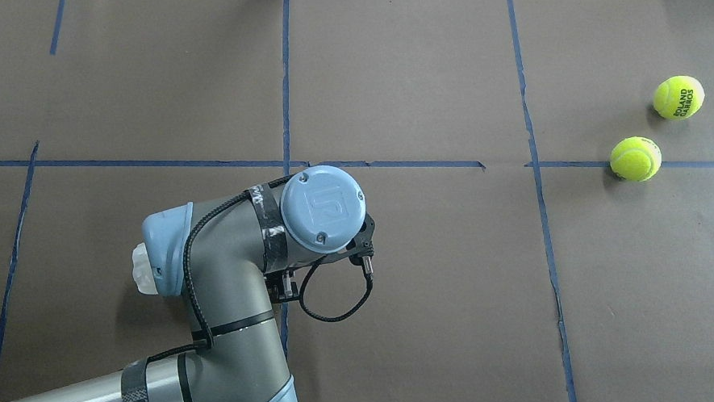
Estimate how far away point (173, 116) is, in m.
0.929
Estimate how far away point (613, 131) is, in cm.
92.4
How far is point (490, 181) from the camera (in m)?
0.892
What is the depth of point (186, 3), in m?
1.014
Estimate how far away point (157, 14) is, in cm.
99.9
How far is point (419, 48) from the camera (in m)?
0.981
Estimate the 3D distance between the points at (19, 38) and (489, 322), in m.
0.905
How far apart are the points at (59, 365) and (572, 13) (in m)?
1.031
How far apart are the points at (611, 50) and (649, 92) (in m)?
0.100
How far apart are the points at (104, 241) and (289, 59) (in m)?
0.433
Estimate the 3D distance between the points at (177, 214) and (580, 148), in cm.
71.0
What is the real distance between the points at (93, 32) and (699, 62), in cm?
104.9
